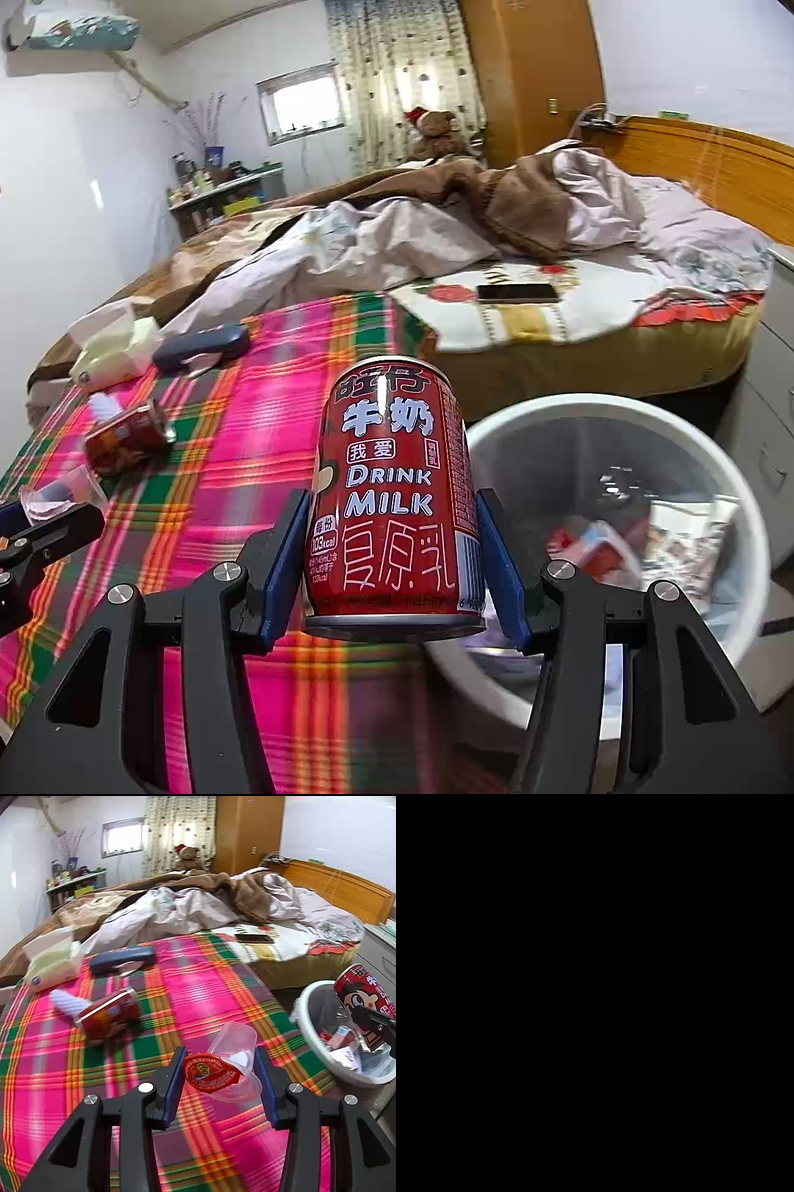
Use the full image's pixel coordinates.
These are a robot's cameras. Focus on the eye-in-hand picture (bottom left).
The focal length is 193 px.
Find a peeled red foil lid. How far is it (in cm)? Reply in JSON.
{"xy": [211, 1074], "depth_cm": 9.2}
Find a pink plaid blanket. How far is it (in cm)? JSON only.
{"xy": [191, 990], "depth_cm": 31.2}
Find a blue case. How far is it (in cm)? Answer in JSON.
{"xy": [123, 959], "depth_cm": 33.0}
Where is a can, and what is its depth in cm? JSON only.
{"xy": [363, 993], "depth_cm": 14.9}
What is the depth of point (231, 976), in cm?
34.9
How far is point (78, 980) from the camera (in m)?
0.315
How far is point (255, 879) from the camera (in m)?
0.957
